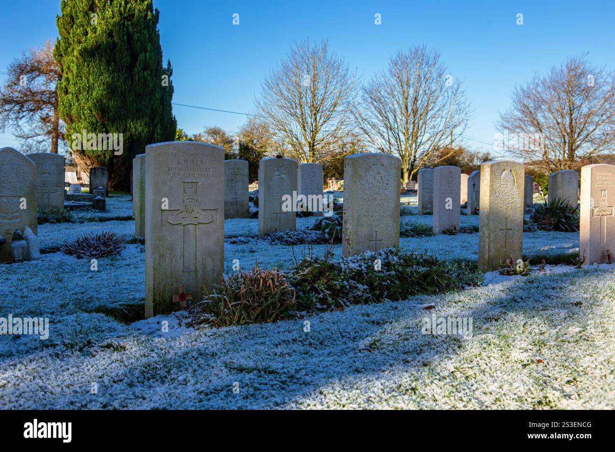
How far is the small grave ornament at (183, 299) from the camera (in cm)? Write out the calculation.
Endpoints: (173, 295), (187, 308)
Physical size ≈ 20.0 cm
Size in the image = sqrt((187 - 173)^2 + (308 - 295)^2) = 19 px
Focal length ≈ 420 px
Depth = focal length * physical size / size in the image = 420 * 20.0 / 19 = 442.1 cm
